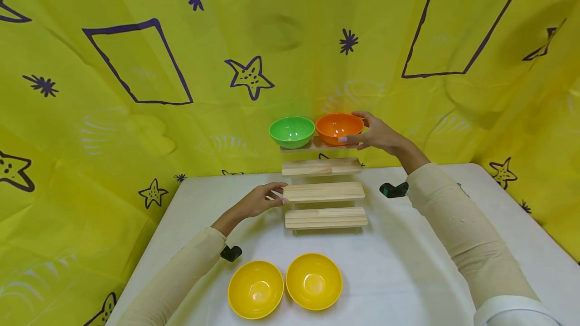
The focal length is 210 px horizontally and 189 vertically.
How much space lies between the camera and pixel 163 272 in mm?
365

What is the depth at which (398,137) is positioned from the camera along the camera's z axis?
0.429 m

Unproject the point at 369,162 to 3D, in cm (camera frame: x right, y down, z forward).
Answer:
(26.6, -0.5, 68.8)

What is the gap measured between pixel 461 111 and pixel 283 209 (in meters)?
0.545

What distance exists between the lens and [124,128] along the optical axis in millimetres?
563

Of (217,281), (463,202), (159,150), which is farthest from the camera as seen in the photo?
(159,150)

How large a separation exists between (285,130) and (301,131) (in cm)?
3.9

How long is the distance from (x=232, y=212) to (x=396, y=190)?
34.9cm

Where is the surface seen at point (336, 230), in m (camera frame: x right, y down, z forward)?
(0.131, 0.193, 0.554)

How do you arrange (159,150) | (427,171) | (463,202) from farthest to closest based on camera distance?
1. (159,150)
2. (427,171)
3. (463,202)

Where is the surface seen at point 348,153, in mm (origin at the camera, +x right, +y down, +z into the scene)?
(196, -36, 670)

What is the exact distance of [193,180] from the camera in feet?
2.469

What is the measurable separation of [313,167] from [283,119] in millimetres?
154

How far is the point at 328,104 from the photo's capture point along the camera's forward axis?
1.742 feet

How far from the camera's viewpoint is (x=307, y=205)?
70.2cm

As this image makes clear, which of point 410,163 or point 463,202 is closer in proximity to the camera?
point 463,202

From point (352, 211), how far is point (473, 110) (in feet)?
1.348

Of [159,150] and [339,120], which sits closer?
[339,120]

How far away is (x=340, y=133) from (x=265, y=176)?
12.28 inches

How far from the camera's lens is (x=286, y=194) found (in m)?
0.543

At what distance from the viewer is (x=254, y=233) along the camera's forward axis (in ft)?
1.887

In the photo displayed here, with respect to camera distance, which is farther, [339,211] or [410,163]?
[339,211]

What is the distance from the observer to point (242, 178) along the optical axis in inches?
28.81
